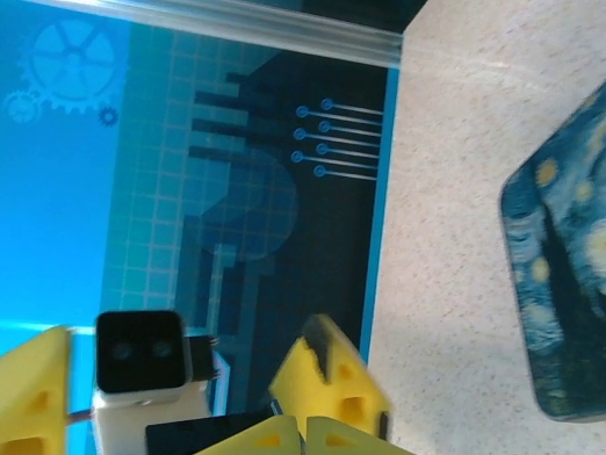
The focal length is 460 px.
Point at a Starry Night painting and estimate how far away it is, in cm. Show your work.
Position in the image: (583, 206)
Edge pixels: (583, 102), (583, 418)
Apparent size = 418 - 102 = 316 px
True size ≈ 13.5 cm
Distance from the camera = focal length × true size / apparent size = 460 × 13.5 / 316 = 19.7 cm
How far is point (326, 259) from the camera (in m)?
0.740
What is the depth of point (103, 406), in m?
0.197
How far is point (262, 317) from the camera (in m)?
0.725
